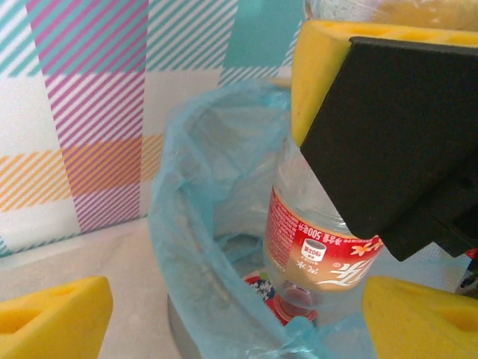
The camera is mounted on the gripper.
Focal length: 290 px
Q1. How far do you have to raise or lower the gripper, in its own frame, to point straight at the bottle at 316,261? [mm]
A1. Down: 31 mm

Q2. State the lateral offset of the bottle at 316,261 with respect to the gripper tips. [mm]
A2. Right: 41 mm

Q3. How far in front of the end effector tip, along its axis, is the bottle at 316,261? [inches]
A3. 1.9 in

